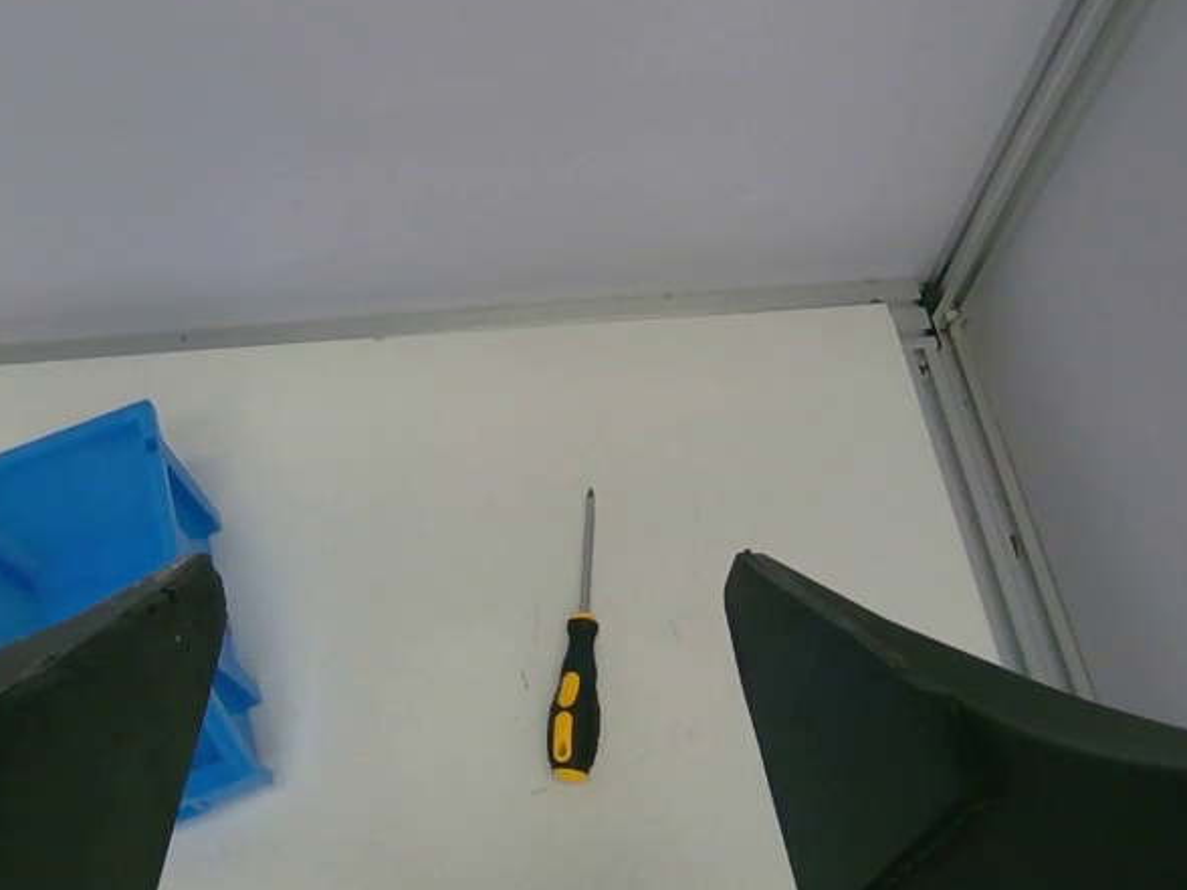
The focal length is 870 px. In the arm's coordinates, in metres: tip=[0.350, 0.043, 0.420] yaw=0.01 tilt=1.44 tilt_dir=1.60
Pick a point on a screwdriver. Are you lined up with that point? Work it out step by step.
Screwdriver: pixel (574, 715)
Going straight down, the gripper lands at: (557, 869)
Gap right in the picture ≈ 0.014 m
Gap up in the picture ≈ 0.079 m
Picture right, in the arm's axes = (cos(yaw), sin(yaw)) = (cos(0.01), sin(0.01)) = (1.000, 0.010)
Picture up, in the arm's axes = (-sin(yaw), cos(yaw)) = (-0.010, 1.000)
Move = gap right × picture right + gap up × picture up = 0.014 × (1.000, 0.010) + 0.079 × (-0.010, 1.000) = (0.013, 0.079) m
Target = tip + move = (0.350, 0.043) + (0.013, 0.079) = (0.363, 0.122) m
Length of the move = √(0.013² + 0.079²) = 0.080 m
Lined up (within 0.02 m)? 0.080 ≥ 0.02, so no
